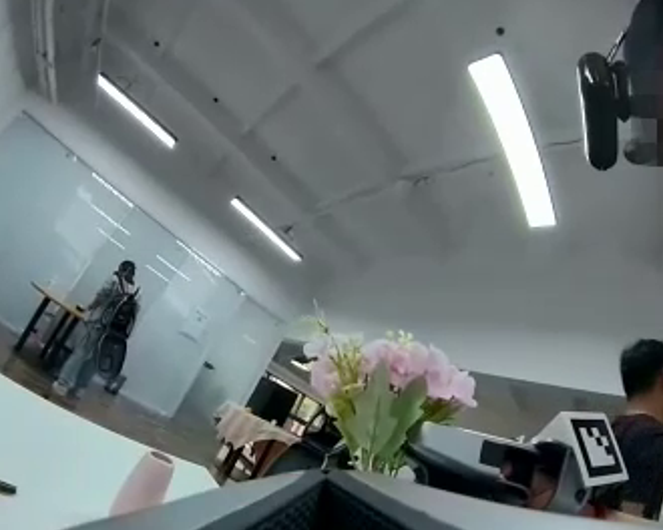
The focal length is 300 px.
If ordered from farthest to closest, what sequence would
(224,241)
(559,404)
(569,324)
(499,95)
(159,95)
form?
(224,241) > (159,95) > (559,404) > (569,324) > (499,95)

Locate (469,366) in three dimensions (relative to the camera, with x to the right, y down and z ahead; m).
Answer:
(1.466, 1.032, 2.909)

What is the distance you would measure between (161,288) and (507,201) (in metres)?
4.692

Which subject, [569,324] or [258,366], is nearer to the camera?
[569,324]

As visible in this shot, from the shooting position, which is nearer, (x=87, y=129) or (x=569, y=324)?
(x=569, y=324)

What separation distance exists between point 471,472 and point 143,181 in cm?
519.4

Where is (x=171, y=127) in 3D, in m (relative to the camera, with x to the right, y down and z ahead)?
(-2.413, -2.196, 4.330)

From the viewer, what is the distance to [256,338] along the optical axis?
16.790 ft

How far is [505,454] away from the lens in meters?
0.178

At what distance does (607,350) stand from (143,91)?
6387mm

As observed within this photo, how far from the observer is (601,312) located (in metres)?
2.339

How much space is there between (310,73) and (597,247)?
3.571m

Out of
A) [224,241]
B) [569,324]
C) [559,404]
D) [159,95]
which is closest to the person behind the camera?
[569,324]

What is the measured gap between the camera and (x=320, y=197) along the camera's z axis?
4544mm

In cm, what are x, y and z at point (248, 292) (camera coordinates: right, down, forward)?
(-143.6, 44.3, 511.8)

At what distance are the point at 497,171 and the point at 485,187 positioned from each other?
0.251 metres

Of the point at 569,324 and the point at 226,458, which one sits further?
the point at 226,458

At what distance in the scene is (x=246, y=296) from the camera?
16.647 feet

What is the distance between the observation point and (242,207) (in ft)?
12.527

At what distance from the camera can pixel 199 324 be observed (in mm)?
4482

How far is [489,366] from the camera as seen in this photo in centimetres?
276.9

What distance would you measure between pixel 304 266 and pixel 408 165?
10.110ft

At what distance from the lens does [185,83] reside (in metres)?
3.666
